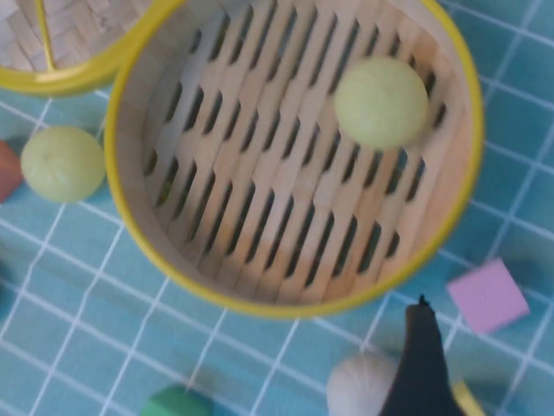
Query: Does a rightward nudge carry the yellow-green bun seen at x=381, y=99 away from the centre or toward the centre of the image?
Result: away from the centre
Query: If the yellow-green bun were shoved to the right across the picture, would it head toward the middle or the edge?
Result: the edge
